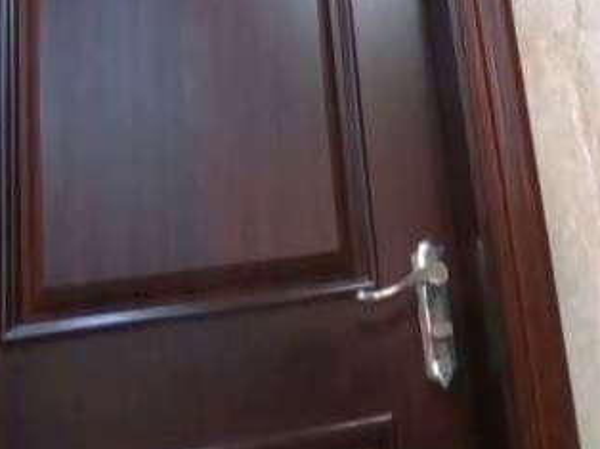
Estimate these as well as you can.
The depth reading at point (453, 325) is 778 millimeters.
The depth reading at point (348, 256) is 811 millimeters.
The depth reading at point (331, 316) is 789 millimeters.
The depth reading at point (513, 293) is 683 millimeters.
